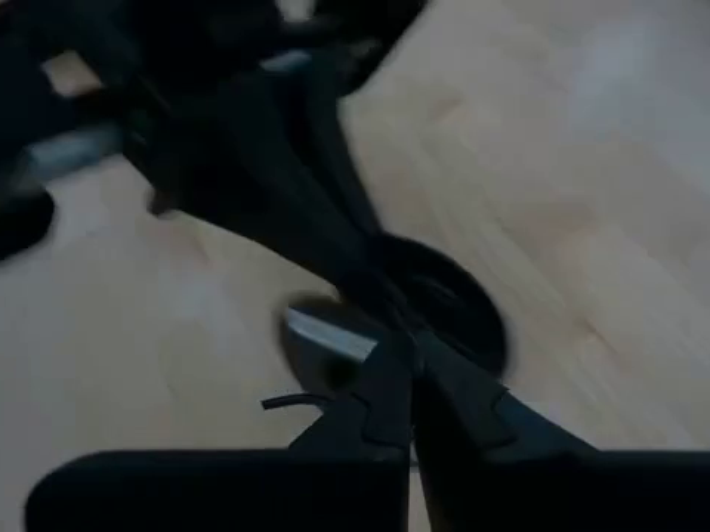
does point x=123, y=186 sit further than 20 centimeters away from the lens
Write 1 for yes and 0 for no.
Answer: 1
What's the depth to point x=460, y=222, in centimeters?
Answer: 24.6 centimeters.
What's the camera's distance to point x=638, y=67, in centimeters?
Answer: 27.7 centimeters.
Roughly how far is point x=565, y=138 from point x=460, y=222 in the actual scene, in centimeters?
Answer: 7.9 centimeters.
